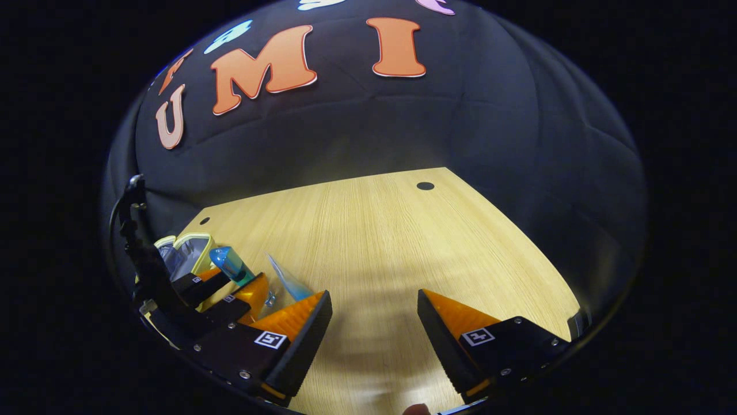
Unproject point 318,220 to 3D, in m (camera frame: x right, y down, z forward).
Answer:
(-0.122, 0.021, 0.434)

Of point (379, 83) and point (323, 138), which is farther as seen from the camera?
point (323, 138)

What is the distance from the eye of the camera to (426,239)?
335mm

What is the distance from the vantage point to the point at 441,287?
242mm

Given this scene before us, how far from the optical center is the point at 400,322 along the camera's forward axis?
206mm

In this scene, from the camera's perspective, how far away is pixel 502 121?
1.504 ft

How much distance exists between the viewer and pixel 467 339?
0.063 meters

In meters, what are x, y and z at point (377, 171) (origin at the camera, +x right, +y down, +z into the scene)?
(0.026, -0.155, 0.597)

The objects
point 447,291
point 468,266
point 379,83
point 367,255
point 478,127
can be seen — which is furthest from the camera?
point 478,127

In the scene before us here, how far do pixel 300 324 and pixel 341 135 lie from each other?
1.728 feet

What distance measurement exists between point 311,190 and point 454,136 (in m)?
0.511

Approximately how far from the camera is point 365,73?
0.365 m

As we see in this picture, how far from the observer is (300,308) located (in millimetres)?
114

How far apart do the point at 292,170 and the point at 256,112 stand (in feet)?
0.842

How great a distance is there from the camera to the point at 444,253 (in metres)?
0.298

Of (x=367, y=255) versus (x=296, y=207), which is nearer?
(x=367, y=255)

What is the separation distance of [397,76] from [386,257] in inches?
20.57

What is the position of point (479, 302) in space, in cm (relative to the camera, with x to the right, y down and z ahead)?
(16.0, 14.7, 20.4)

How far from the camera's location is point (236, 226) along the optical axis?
46.4cm

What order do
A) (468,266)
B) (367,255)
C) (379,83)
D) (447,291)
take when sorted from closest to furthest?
(447,291) < (468,266) < (367,255) < (379,83)

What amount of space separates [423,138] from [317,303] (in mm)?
565

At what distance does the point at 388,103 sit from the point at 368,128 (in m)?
0.106
